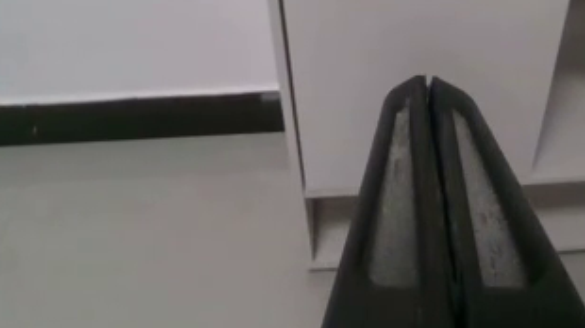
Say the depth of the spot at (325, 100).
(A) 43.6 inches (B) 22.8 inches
B
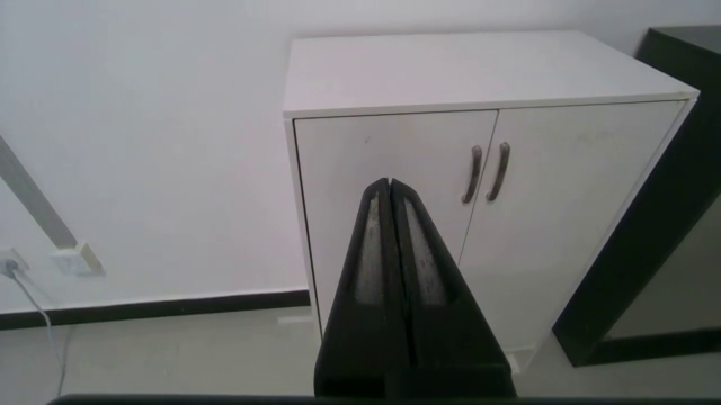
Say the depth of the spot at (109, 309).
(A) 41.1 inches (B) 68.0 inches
A
